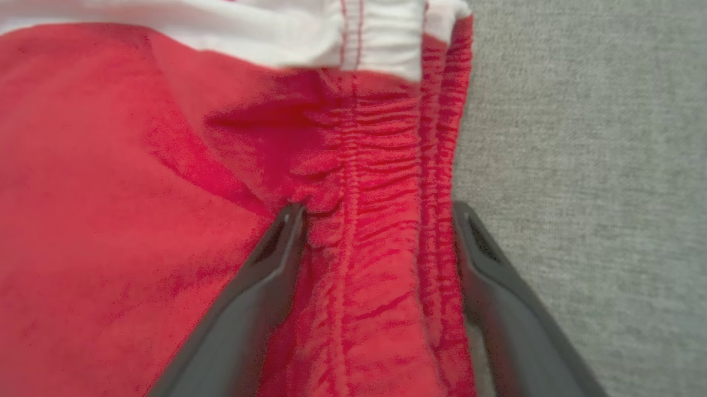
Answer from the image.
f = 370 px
Seen from the camera, the point at column 519, row 47 lies at a depth of 11.4 cm.
Seen from the camera, the point at column 641, row 211 lies at a depth of 8.7 cm.
Seen from the camera, the point at column 696, row 245 lies at a depth of 8.1 cm.
Seen from the camera, the point at column 77, row 320 lies at a depth of 10.3 cm.
Seen from the camera, the point at column 76, row 5 lies at a depth of 13.2 cm.
